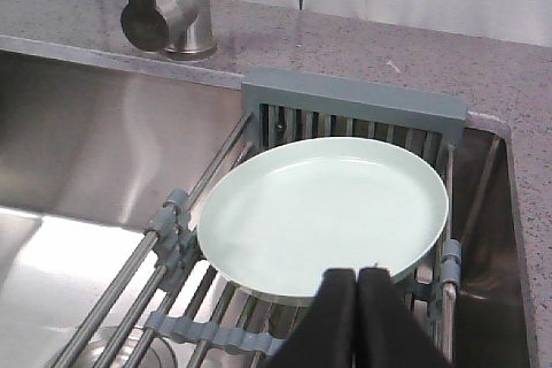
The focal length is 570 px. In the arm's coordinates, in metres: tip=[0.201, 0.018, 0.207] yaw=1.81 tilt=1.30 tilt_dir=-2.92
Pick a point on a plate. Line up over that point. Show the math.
Plate: pixel (309, 207)
Spot straight below the gripper: below the image
Offset right in the image ~ -0.018 m
Offset up in the image ~ 0.259 m
Image right, in the arm's axes = (cos(yaw), sin(yaw)) = (cos(1.81), sin(1.81)) = (-0.237, 0.972)
Image up, in the arm's axes = (-sin(yaw), cos(yaw)) = (-0.972, -0.237)
Move = offset right * image right + offset up * image up = -0.018 * (-0.237, 0.972) + 0.259 * (-0.972, -0.237) = (-0.247, -0.079) m
Target = tip + move = (0.201, 0.018) + (-0.247, -0.079) = (-0.046, -0.061) m
Length of the move = sqrt((-0.247)**2 + (-0.079)**2) = 0.259 m
Lined up to begin with (within 0.02 m)? 0.259 >= 0.02, so no
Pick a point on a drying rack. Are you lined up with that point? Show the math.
Drying rack: pixel (292, 105)
Spot straight below the gripper: below the image
Offset right in the image ~ -0.042 m
Offset up in the image ~ 0.347 m
Image right, in the arm's axes = (cos(yaw), sin(yaw)) = (cos(1.81), sin(1.81)) = (-0.237, 0.972)
Image up, in the arm's axes = (-sin(yaw), cos(yaw)) = (-0.972, -0.237)
Move = offset right * image right + offset up * image up = -0.042 * (-0.237, 0.972) + 0.347 * (-0.972, -0.237) = (-0.327, -0.123) m
Target = tip + move = (0.201, 0.018) + (-0.327, -0.123) = (-0.126, -0.105) m
Length of the move = sqrt((-0.327)**2 + (-0.123)**2) = 0.349 m
Lined up (within 0.02 m)? 0.349 >= 0.02, so no
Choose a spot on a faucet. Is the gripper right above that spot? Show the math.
Faucet: pixel (166, 15)
Spot straight below the gripper: below the image
Offset right in the image ~ -0.143 m
Offset up in the image ~ 0.358 m
Image right, in the arm's axes = (cos(yaw), sin(yaw)) = (cos(1.81), sin(1.81)) = (-0.237, 0.972)
Image up, in the arm's axes = (-sin(yaw), cos(yaw)) = (-0.972, -0.237)
Move = offset right * image right + offset up * image up = -0.143 * (-0.237, 0.972) + 0.358 * (-0.972, -0.237) = (-0.314, -0.224) m
Target = tip + move = (0.201, 0.018) + (-0.314, -0.224) = (-0.113, -0.206) m
Length of the move = sqrt((-0.314)**2 + (-0.224)**2) = 0.386 m
Lined up (within 0.02 m)? 0.386 >= 0.02, so no
